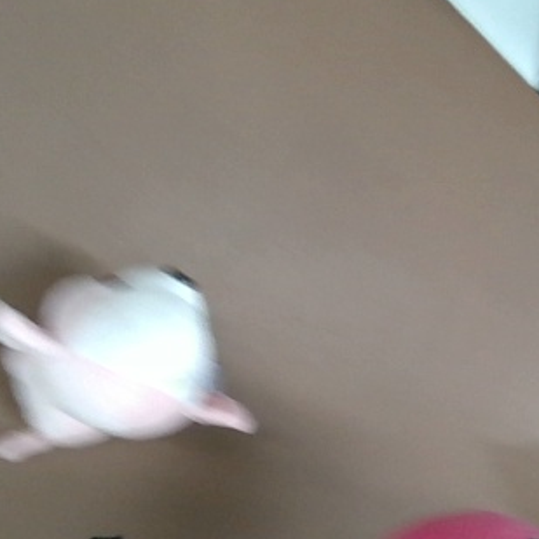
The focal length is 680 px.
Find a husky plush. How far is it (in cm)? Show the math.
Position in the image: (115, 358)
Edge pixels: (103, 280), (122, 437)
Span in pixels = sqrt((122 - 103)**2 + (437 - 280)**2) = 158 px
True span ~ 9.9 cm
Depth = focal length * true span / span in pixels = 680 * 9.9 / 158 = 42.6 cm
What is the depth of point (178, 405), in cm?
42.4
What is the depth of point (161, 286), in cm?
42.6
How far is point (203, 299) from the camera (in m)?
0.58
